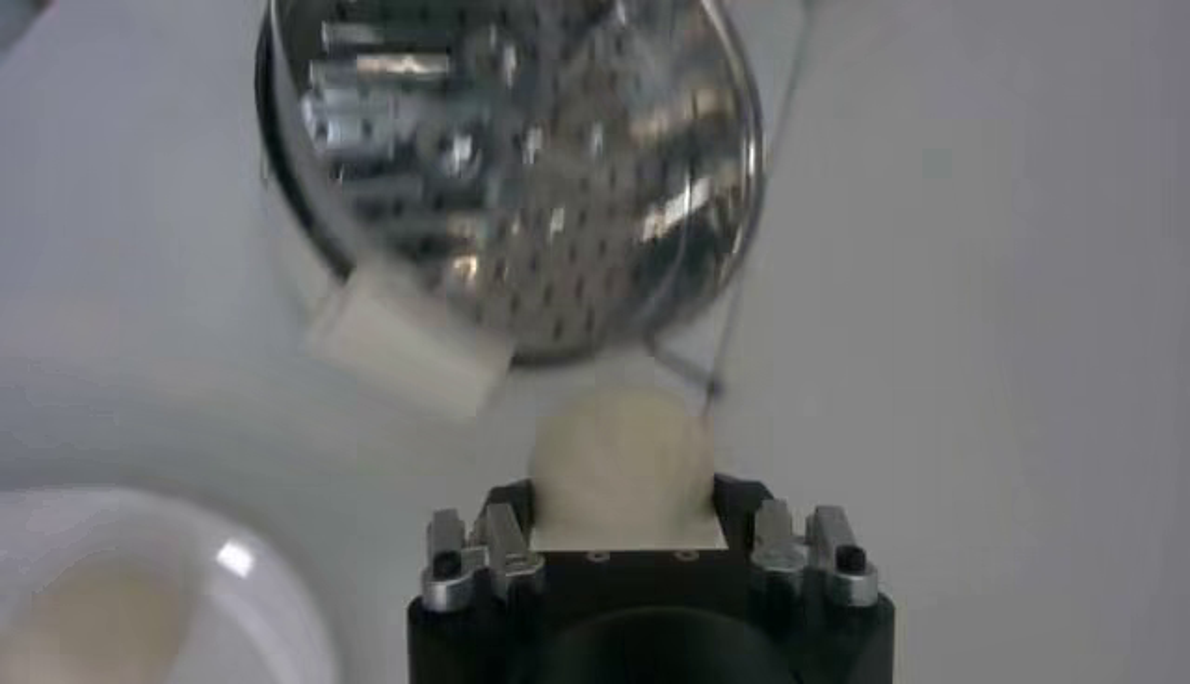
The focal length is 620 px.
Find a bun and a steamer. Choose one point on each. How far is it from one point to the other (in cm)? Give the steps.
Bun: pixel (620, 461), depth ≈ 22.7 cm
Steamer: pixel (514, 170), depth ≈ 37.5 cm
Gap across the image ≈ 16.4 cm
Depth gap = 37.5 - 22.7 = 14.8 cm
Total distance = √(gap across the image² + depth gap²) = √(16.4² + 14.8²) = 22.1 cm
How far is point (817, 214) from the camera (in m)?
0.634
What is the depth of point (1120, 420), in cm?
35.5
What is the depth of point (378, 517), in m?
0.450
